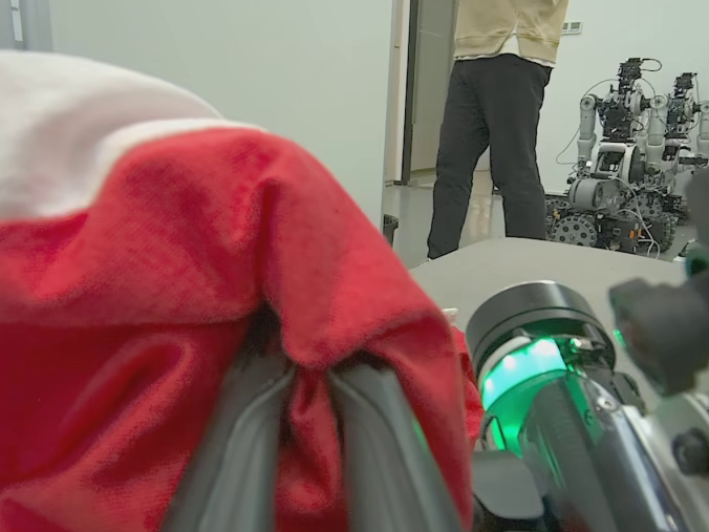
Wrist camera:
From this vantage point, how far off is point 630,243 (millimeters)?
I'd say 2640 mm.
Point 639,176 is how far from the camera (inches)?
I'd say 108.9 in.
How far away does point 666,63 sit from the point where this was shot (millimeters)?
The camera is 3318 mm from point 666,63.
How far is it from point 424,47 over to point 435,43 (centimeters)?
I'd say 19.8 cm.
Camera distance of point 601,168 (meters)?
Around 2.797 m.
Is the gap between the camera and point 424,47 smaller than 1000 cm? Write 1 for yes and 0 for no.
1
